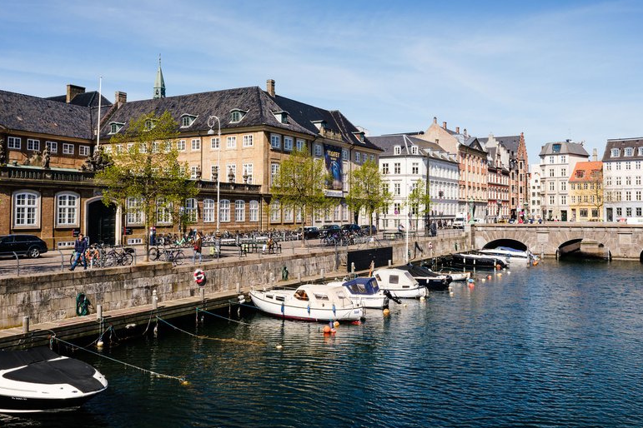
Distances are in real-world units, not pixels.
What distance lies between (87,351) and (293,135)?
4919cm

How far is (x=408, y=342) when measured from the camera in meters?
31.2

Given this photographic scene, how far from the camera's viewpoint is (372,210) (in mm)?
74983

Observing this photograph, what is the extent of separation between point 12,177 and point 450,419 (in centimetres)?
3641

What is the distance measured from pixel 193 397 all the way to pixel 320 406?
196 inches

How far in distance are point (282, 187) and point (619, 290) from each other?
3446 cm

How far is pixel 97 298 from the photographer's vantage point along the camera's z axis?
1201 inches

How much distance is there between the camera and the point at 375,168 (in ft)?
255

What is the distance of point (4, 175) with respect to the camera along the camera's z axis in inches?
1627

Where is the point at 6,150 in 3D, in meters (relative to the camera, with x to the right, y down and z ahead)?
(-33.36, -6.80, 60.45)

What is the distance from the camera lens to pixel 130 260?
1444 inches

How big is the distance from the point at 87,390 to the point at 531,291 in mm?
40425

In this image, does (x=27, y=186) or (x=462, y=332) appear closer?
(x=462, y=332)

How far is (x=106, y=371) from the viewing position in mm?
24663

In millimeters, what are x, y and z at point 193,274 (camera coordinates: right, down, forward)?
(-8345, 3922, 36916)

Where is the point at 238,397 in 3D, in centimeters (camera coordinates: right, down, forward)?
(-319, 713, 2207)

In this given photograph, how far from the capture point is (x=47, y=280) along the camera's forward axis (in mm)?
27744

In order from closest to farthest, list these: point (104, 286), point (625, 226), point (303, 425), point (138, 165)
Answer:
point (303, 425) → point (104, 286) → point (138, 165) → point (625, 226)

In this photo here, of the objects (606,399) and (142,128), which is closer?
(606,399)

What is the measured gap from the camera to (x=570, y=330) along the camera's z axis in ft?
110

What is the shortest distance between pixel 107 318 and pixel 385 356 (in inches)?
568

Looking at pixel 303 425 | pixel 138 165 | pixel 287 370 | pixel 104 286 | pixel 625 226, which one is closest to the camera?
pixel 303 425
